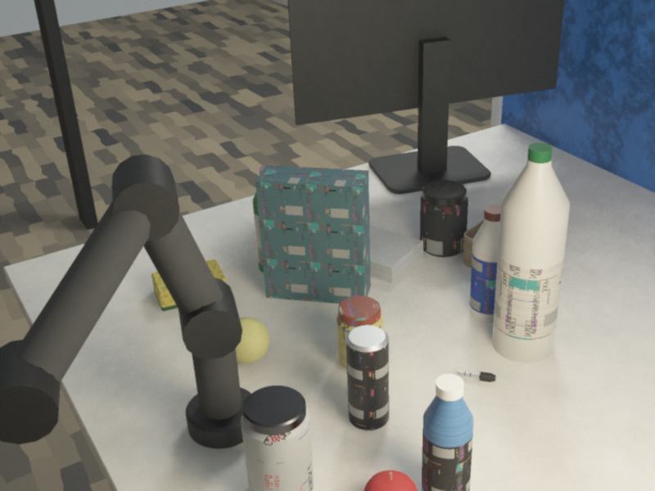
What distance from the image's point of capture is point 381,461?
3.465 ft

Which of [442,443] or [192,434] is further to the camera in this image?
[192,434]

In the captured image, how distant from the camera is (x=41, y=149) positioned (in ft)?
11.770

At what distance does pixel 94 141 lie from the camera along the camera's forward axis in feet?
11.923

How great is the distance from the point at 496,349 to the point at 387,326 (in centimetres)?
16.9

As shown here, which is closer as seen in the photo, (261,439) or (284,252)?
(261,439)

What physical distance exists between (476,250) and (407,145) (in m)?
2.255

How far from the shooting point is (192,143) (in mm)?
3575

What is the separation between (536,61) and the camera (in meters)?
1.720

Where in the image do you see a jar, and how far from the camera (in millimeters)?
[443,218], 1429 millimeters

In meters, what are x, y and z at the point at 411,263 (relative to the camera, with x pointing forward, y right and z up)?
(1.447, 0.142, -0.031)

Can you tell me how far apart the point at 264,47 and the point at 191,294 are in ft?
12.800

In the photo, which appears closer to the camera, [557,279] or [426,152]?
[557,279]

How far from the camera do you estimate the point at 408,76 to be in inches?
65.33

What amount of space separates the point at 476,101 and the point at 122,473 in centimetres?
310.7

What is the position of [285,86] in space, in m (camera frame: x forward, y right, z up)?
(4.148, -0.204, 0.770)

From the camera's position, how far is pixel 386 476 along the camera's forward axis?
3.129 feet

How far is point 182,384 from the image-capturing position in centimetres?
120.2
